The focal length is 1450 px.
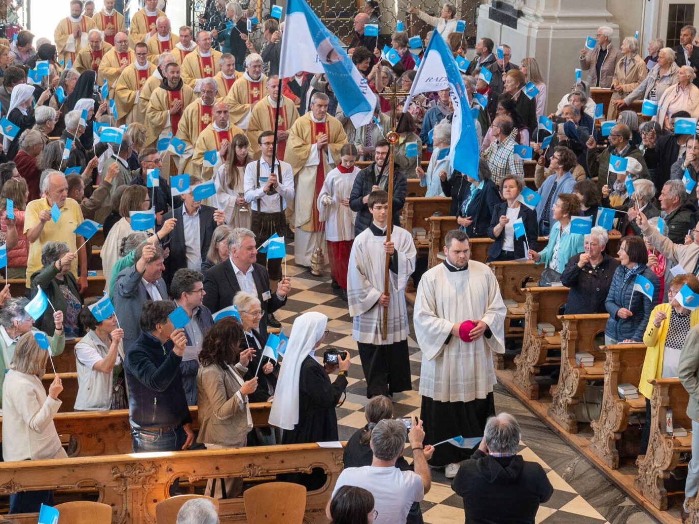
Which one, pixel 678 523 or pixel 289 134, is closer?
pixel 678 523

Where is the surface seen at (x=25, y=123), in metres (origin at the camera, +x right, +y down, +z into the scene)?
(-2.77, -1.19, 12.54)

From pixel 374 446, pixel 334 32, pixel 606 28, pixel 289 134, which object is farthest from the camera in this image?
pixel 334 32

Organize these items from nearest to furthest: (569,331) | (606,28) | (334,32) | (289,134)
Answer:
(569,331)
(289,134)
(606,28)
(334,32)

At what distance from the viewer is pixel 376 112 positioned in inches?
544

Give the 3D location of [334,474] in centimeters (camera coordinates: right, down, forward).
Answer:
(-8, 116, 802)

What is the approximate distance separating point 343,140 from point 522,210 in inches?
90.8

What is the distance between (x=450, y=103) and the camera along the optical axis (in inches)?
555

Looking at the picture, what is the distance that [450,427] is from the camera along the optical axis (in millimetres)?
9312

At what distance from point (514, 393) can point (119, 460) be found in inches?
160

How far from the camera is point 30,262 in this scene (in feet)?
32.5

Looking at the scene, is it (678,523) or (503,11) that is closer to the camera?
(678,523)

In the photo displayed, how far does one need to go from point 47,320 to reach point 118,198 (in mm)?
1988

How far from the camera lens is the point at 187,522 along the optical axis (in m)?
5.97

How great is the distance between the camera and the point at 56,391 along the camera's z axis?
7.57m

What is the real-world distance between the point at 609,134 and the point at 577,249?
215 centimetres

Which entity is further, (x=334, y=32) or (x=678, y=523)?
(x=334, y=32)

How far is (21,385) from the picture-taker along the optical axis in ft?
24.6

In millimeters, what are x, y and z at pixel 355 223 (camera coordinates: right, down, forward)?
(48, -300, 11217)

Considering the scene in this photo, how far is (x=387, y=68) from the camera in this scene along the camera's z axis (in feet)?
49.0

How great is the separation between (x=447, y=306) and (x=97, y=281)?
2.83m

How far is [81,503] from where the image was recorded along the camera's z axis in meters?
7.38

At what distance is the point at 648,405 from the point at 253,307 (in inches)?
114
